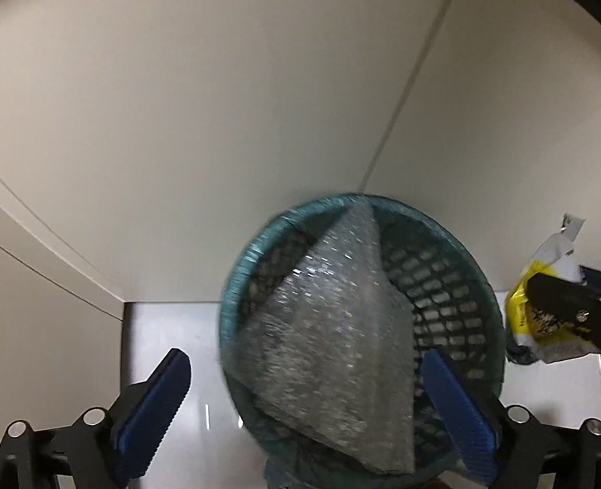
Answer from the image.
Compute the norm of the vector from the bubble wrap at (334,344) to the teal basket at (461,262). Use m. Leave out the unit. 0.173
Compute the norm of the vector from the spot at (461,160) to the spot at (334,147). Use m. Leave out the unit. 0.123
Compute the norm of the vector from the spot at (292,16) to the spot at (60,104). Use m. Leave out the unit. 0.174
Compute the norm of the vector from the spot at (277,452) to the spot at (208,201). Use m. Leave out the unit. 0.243
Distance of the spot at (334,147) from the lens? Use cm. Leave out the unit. 25.3
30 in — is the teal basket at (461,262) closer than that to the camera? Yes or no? yes
